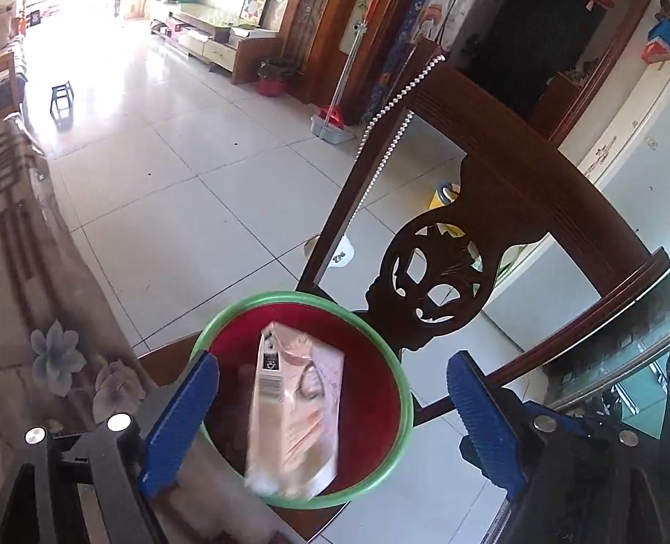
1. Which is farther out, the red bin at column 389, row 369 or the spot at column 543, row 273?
The spot at column 543, row 273.
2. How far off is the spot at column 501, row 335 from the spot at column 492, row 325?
~0.07 meters.
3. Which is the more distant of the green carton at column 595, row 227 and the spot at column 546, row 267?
Not in view.
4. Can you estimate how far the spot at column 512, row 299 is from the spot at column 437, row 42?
~2.14 meters.
